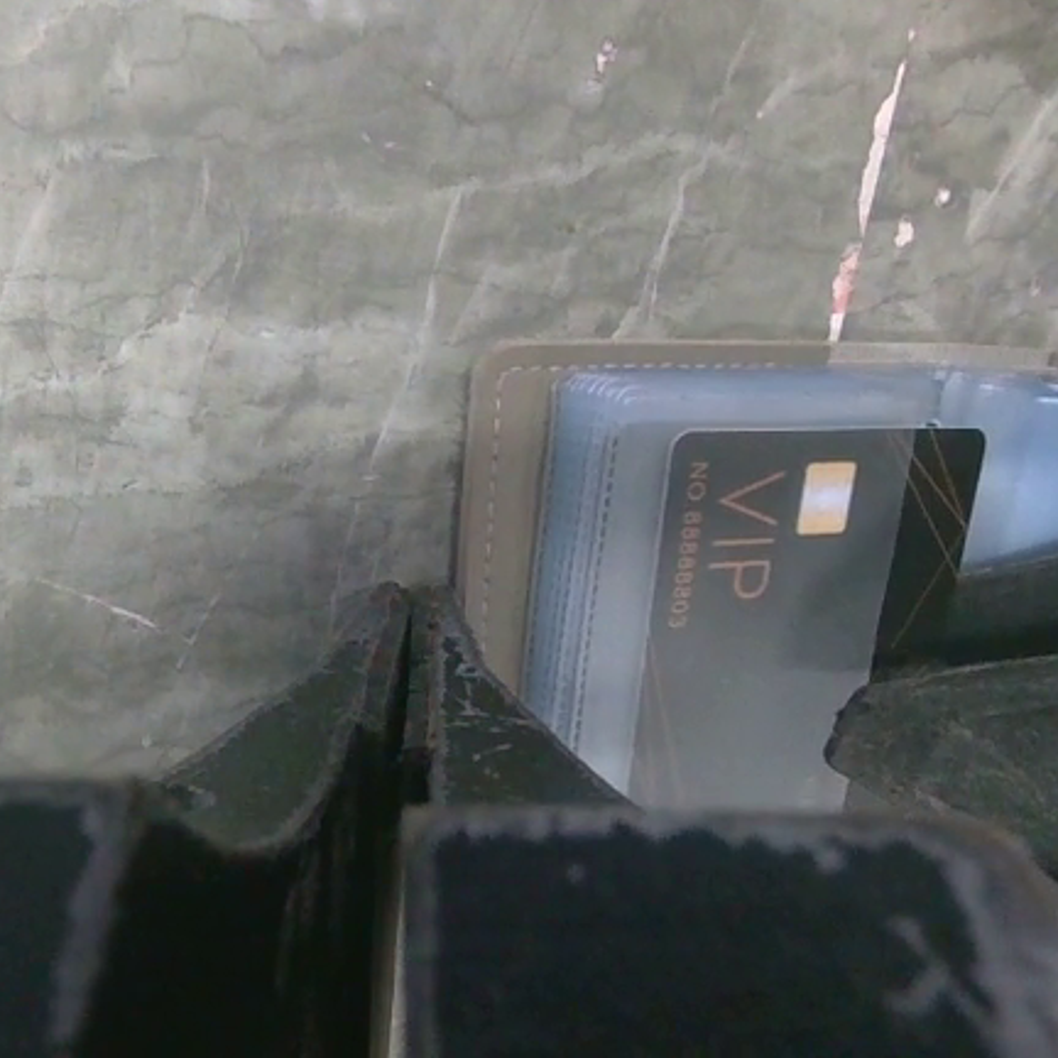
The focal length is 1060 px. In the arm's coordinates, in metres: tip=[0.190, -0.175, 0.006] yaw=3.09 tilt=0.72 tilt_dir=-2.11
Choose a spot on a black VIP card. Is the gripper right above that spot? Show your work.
Black VIP card: pixel (809, 552)
Going straight down, the gripper lands at: (404, 593)
Gap right in the picture: about 0.057 m
Gap up in the picture: about 0.005 m
Picture right, in the arm's axes = (cos(yaw), sin(yaw)) = (cos(3.09), sin(3.09)) = (-0.999, 0.052)
Picture up, in the arm's axes = (-sin(yaw), cos(yaw)) = (-0.052, -0.999)
Move = gap right * picture right + gap up * picture up = 0.057 * (-0.999, 0.052) + 0.005 * (-0.052, -0.999) = (-0.057, -0.002) m
Goal = tip + move = (0.190, -0.175) + (-0.057, -0.002) = (0.133, -0.177) m
Distance to move = sqrt((-0.057)^2 + (-0.002)^2) = 0.057 m
Lined up (within 0.02 m)? 0.057 >= 0.02, so no
